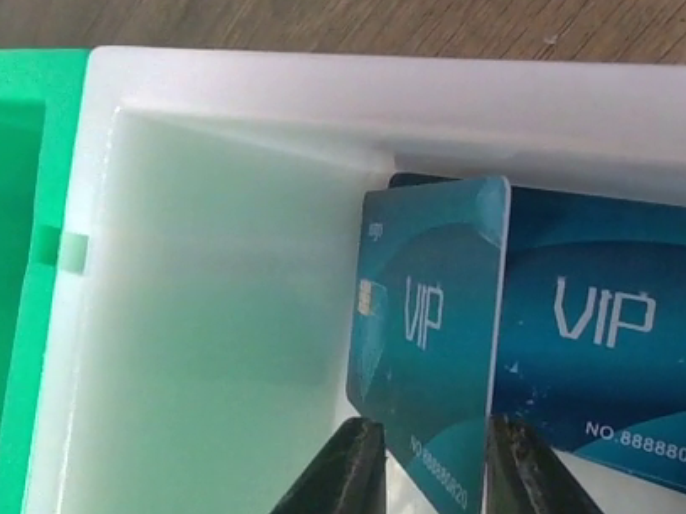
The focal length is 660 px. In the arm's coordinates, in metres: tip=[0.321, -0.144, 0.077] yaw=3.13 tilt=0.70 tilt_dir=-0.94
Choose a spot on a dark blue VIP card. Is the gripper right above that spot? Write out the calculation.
Dark blue VIP card: pixel (432, 246)
Going straight down, the gripper lands at: (447, 452)
Gap right in the picture ~ -0.008 m
Gap up in the picture ~ 0.032 m
Picture right, in the arm's axes = (cos(yaw), sin(yaw)) = (cos(3.13), sin(3.13)) = (-1.000, 0.012)
Picture up, in the arm's axes = (-sin(yaw), cos(yaw)) = (-0.012, -1.000)
Move = gap right * picture right + gap up * picture up = -0.008 * (-1.000, 0.012) + 0.032 * (-0.012, -1.000) = (0.008, -0.032) m
Target = tip + move = (0.321, -0.144) + (0.008, -0.032) = (0.329, -0.176) m
Distance to move = sqrt(0.008**2 + (-0.032)**2) = 0.033 m
Lined up (within 0.02 m)? 0.033 >= 0.02, so no
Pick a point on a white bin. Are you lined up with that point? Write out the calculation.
White bin: pixel (225, 165)
Going straight down, the gripper lands at: (447, 452)
Gap right in the picture ~ -0.049 m
Gap up in the picture ~ 0.047 m
Picture right, in the arm's axes = (cos(yaw), sin(yaw)) = (cos(3.13), sin(3.13)) = (-1.000, 0.012)
Picture up, in the arm's axes = (-sin(yaw), cos(yaw)) = (-0.012, -1.000)
Move = gap right * picture right + gap up * picture up = -0.049 * (-1.000, 0.012) + 0.047 * (-0.012, -1.000) = (0.048, -0.048) m
Target = tip + move = (0.321, -0.144) + (0.048, -0.048) = (0.369, -0.192) m
Distance to move = sqrt(0.048**2 + (-0.048)**2) = 0.068 m
Lined up (within 0.02 m)? 0.068 >= 0.02, so no
